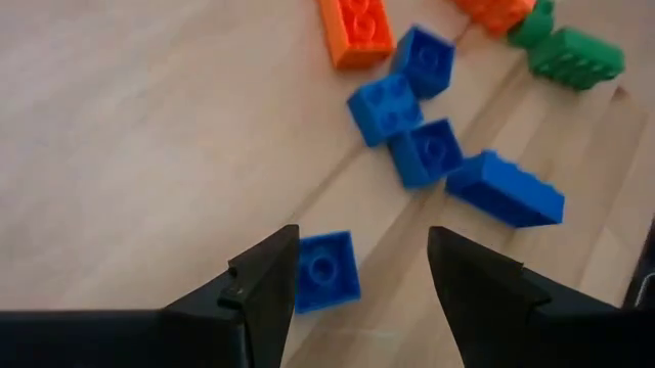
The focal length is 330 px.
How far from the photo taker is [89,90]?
0.500 ft

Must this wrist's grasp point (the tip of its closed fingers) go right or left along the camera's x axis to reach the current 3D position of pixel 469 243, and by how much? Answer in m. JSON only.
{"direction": "right", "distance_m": 0.028}

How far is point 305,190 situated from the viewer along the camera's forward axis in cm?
18.0

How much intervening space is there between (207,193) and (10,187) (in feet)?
0.252

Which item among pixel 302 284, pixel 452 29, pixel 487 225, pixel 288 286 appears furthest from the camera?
pixel 452 29

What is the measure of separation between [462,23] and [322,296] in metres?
0.222

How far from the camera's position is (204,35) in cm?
17.6

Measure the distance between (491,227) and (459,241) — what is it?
0.489 ft

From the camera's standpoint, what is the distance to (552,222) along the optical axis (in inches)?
7.79

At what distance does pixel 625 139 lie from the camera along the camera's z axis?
11.45 inches

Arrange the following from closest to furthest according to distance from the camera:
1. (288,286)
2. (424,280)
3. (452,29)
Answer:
(288,286), (424,280), (452,29)

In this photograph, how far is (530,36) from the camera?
0.256 meters

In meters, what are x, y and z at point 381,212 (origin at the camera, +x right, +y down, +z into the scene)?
(0.030, 0.015, 0.193)

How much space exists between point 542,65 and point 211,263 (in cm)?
27.7

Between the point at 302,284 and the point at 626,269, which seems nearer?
the point at 302,284

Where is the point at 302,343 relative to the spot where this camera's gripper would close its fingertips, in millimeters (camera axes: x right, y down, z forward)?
(-24, 59, 55)

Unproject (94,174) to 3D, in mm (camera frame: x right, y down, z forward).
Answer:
(-105, -6, 147)

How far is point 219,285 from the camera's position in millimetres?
67

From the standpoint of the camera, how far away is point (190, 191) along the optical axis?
0.160 metres

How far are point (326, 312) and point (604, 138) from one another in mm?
282

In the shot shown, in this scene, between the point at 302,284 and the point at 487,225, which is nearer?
the point at 302,284

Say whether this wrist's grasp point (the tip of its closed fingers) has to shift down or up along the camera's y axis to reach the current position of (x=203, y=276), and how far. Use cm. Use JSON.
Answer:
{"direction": "down", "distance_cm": 2.3}

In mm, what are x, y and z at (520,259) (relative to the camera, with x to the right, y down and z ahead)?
(129, 49, 223)

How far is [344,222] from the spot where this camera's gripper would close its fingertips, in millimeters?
74

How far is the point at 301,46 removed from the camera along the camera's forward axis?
0.195 m

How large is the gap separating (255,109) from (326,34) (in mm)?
69

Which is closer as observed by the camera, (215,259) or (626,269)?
(215,259)
